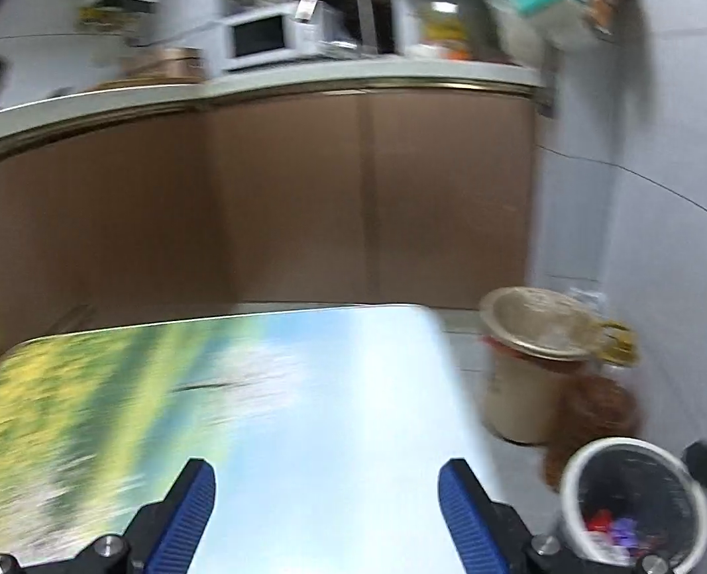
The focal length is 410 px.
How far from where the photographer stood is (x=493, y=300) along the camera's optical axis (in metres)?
0.857

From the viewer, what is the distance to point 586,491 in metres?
0.483

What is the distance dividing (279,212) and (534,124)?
749mm

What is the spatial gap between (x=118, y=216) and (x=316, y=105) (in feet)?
1.885

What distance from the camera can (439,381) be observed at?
1.120 feet

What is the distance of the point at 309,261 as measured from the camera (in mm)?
1215

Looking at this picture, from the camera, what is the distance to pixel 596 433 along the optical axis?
0.600 meters

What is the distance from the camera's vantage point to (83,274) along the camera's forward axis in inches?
24.76

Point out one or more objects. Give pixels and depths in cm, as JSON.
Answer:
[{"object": "landscape-printed table", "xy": [268, 441], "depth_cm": 28.8}]

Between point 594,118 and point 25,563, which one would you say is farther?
point 594,118

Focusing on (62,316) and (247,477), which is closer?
(247,477)

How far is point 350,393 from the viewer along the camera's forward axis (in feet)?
1.098

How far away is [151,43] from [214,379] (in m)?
1.760

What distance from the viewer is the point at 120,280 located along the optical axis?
2.432 ft

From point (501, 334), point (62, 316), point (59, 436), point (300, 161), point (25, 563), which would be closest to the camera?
point (25, 563)

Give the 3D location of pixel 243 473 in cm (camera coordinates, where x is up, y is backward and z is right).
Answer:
(-13.1, -26.0, -7.8)

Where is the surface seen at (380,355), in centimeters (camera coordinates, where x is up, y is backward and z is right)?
(-6.4, -38.1, 2.6)

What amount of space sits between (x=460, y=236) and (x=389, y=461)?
3.027 ft
